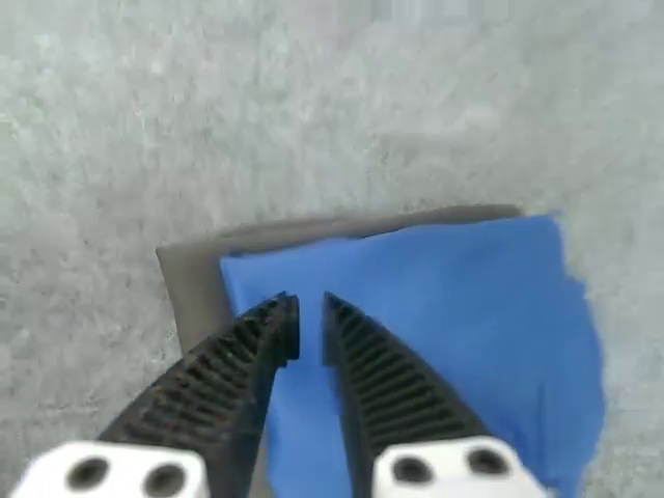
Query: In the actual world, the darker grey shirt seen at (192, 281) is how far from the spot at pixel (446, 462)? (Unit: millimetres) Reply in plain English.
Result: In the real scene, the darker grey shirt seen at (192, 281) and the spot at pixel (446, 462) are separated by 171 millimeters, point to point.
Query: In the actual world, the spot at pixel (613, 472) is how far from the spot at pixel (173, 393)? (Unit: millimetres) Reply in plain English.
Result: In the real scene, the spot at pixel (613, 472) and the spot at pixel (173, 393) are separated by 265 millimeters, point to point.
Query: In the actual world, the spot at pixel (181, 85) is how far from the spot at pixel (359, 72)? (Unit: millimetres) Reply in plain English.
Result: In the real scene, the spot at pixel (181, 85) and the spot at pixel (359, 72) are separated by 92 millimeters, point to point.
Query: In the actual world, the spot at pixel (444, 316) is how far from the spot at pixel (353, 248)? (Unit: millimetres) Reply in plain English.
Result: In the real scene, the spot at pixel (444, 316) and the spot at pixel (353, 248) are separated by 49 millimeters, point to point.
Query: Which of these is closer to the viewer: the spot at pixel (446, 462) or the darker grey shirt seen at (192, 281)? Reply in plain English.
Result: The spot at pixel (446, 462) and the darker grey shirt seen at (192, 281) differ in depth, and the closer of them is the spot at pixel (446, 462).
